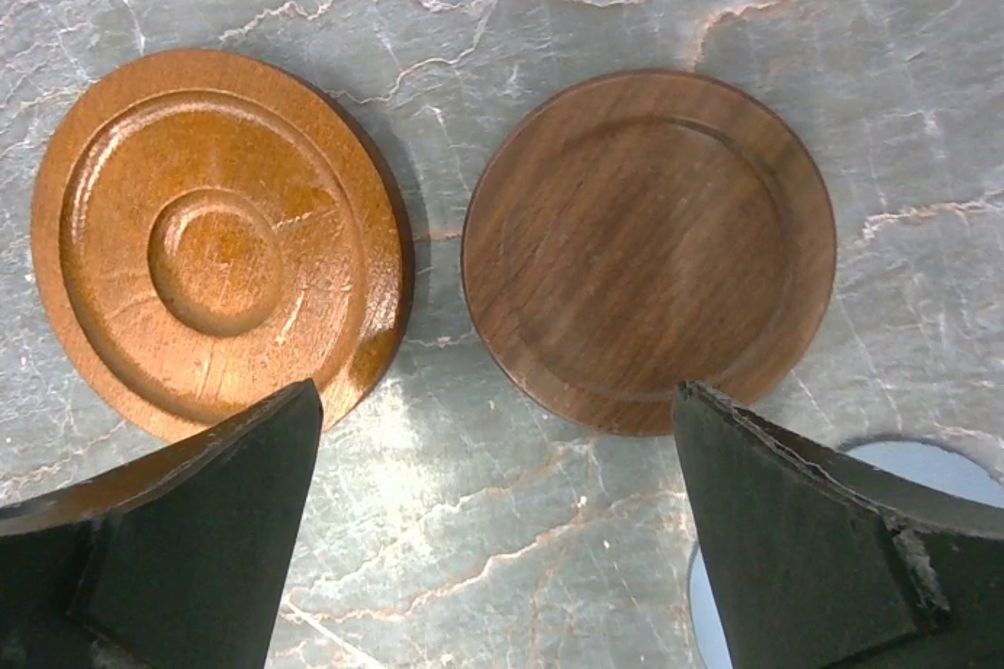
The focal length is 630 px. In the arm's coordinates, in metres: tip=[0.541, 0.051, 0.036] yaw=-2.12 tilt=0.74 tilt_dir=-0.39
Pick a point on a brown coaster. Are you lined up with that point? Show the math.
Brown coaster: at (650, 251)
Going straight down, the gripper lands at: (502, 378)
Offset right in the image ≈ 0.037 m
Offset up in the image ≈ 0.033 m
Image right, in the arm's axes = (cos(yaw), sin(yaw)) = (cos(-2.12), sin(-2.12)) = (-0.522, -0.853)
Image up, in the arm's axes = (-sin(yaw), cos(yaw)) = (0.853, -0.522)
Move = offset right × image right + offset up × image up = 0.037 × (-0.522, -0.853) + 0.033 × (0.853, -0.522) = (0.009, -0.049) m
Target = tip + move = (0.541, 0.051) + (0.009, -0.049) = (0.550, 0.002) m
Length of the move = √(0.009² + (-0.049)²) = 0.050 m
Lined up (within 0.02 m)? 0.050 ≥ 0.02, so no
